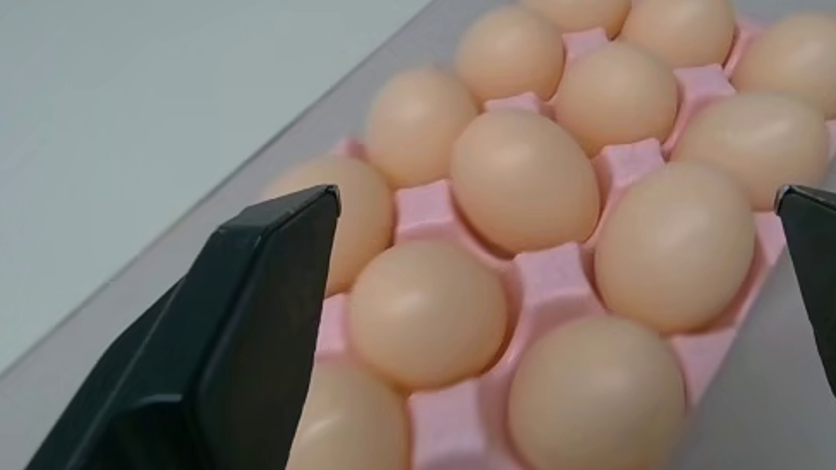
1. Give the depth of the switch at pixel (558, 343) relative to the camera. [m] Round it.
not visible
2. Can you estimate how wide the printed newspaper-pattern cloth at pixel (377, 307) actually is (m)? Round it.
not found
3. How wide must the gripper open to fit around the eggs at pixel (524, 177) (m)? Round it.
0.04 metres
